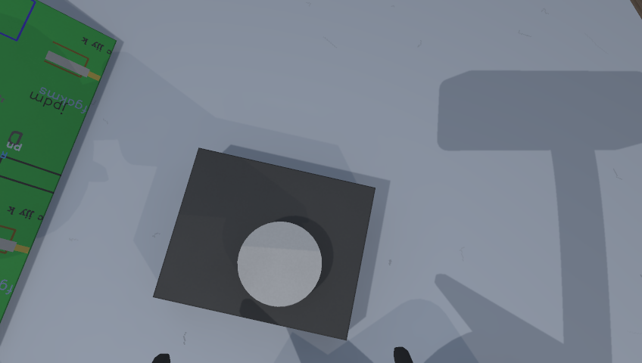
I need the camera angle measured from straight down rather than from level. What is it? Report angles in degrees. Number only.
16
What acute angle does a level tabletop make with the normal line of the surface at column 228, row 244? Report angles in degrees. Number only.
90
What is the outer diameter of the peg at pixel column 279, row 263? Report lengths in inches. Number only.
1
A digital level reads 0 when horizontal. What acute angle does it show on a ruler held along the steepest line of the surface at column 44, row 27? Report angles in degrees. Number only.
34
